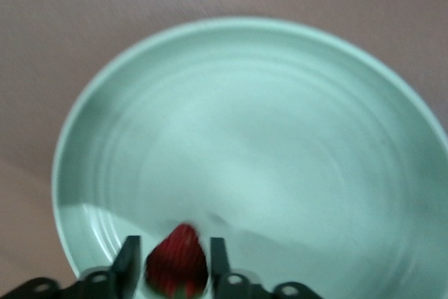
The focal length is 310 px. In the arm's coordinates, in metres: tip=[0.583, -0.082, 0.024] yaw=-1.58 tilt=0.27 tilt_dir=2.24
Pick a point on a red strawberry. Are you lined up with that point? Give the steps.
Red strawberry: pixel (176, 273)
Where the gripper would land: (174, 266)
Offset right in the image ≈ 0.009 m
Offset up in the image ≈ 0.015 m, ignoring height (the point only appears below the landing spot because of the viewpoint)
Image right, in the arm's axes = (cos(yaw), sin(yaw)) = (cos(-1.58), sin(-1.58)) = (-0.009, -1.000)
Image up, in the arm's axes = (-sin(yaw), cos(yaw)) = (1.000, -0.009)
Move = offset right × image right + offset up × image up = 0.009 × (-0.009, -1.000) + 0.015 × (1.000, -0.009) = (0.015, -0.009) m
Goal = tip + move = (0.583, -0.082) + (0.015, -0.009) = (0.598, -0.091) m
Length of the move = √(0.015² + (-0.009)²) = 0.017 m
Lined up (within 0.02 m)? 0.017 < 0.02, so yes
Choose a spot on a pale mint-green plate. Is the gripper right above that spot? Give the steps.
Pale mint-green plate: pixel (261, 132)
Where the gripper would land: (174, 266)
Offset right in the image ≈ 0.043 m
Offset up in the image ≈ 0.068 m
Image right, in the arm's axes = (cos(yaw), sin(yaw)) = (cos(-1.58), sin(-1.58)) = (-0.009, -1.000)
Image up, in the arm's axes = (-sin(yaw), cos(yaw)) = (1.000, -0.009)
Move = offset right × image right + offset up × image up = 0.043 × (-0.009, -1.000) + 0.068 × (1.000, -0.009) = (0.068, -0.044) m
Goal = tip + move = (0.583, -0.082) + (0.068, -0.044) = (0.651, -0.126) m
Length of the move = √(0.068² + (-0.044)²) = 0.081 m
Lined up (within 0.02 m)? 0.081 ≥ 0.02, so no
